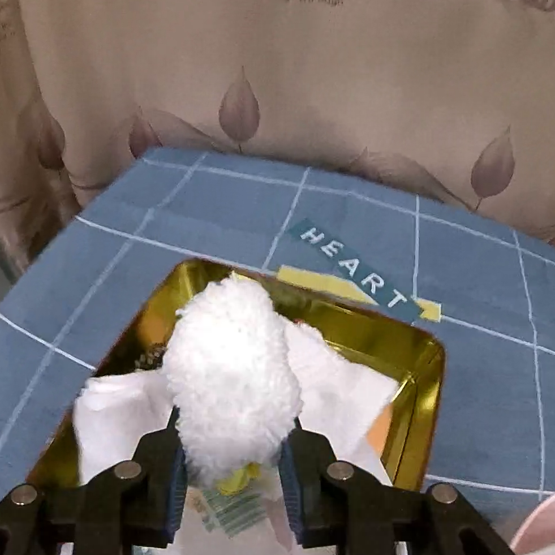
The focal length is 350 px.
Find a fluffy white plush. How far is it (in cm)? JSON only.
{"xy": [233, 386], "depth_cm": 9.2}
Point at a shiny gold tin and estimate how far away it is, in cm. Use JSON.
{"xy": [362, 335], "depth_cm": 20.8}
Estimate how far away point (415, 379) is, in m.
0.20
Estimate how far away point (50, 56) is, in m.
0.28
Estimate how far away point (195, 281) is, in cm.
23.0
